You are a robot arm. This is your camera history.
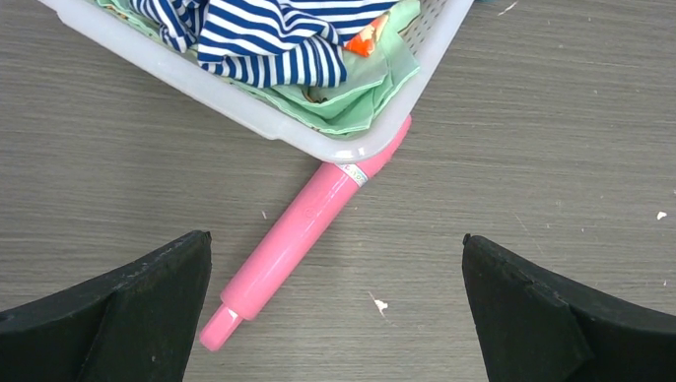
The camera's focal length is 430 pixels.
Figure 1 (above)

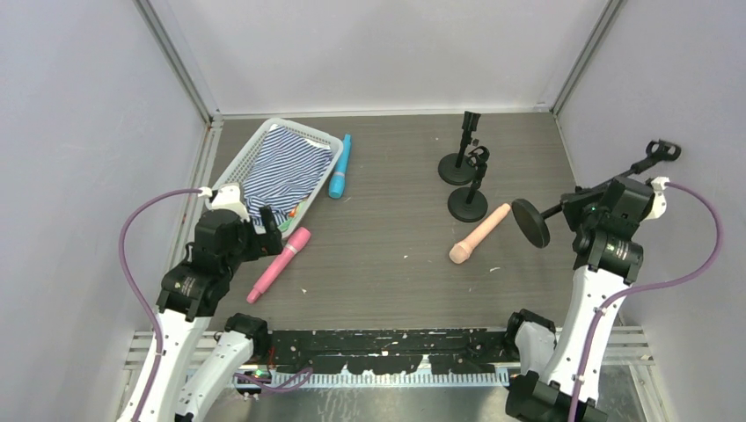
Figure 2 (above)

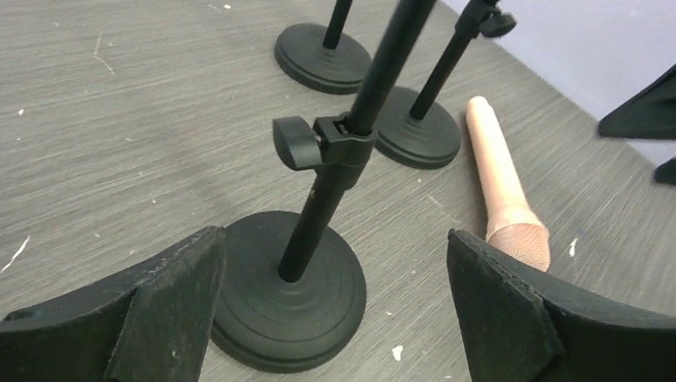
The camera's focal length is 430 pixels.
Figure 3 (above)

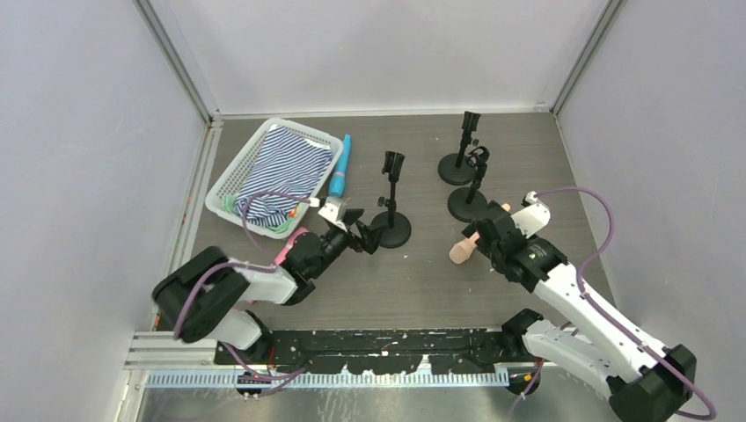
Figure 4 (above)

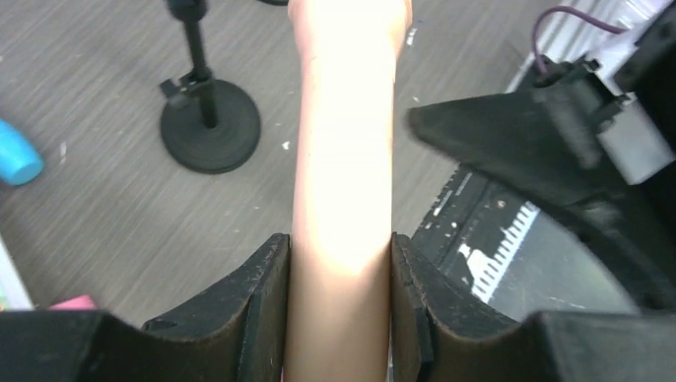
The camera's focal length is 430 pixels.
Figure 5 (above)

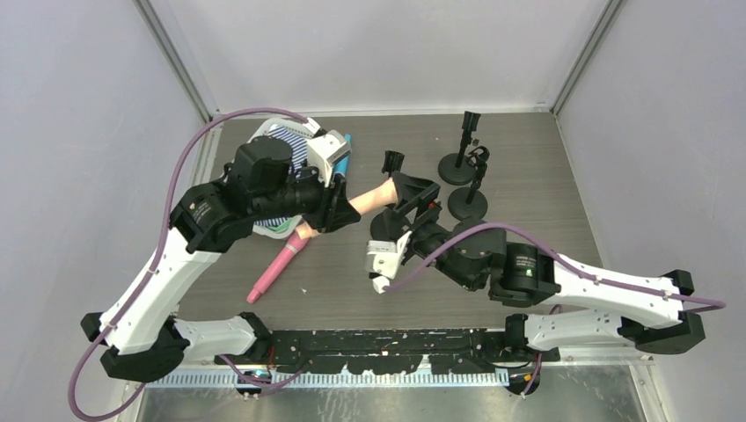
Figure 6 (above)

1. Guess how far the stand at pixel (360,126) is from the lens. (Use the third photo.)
0.175 metres
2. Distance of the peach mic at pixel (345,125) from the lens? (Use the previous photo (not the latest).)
0.135 metres
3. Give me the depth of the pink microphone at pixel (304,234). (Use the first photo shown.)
0.320 metres
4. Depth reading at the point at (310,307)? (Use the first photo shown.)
0.346 metres
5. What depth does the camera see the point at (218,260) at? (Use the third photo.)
0.144 metres
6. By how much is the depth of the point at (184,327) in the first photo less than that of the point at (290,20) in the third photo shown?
0.394 metres
